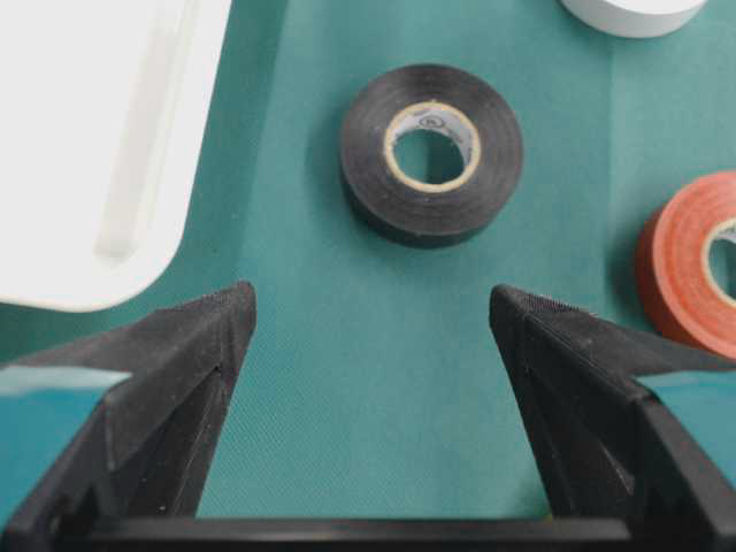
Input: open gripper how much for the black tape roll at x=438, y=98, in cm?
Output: 7 centimetres
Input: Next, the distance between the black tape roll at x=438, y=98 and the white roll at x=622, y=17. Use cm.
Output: 9 centimetres
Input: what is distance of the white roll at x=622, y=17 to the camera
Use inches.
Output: 12 inches
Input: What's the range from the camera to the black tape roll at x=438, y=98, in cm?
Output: 28 centimetres
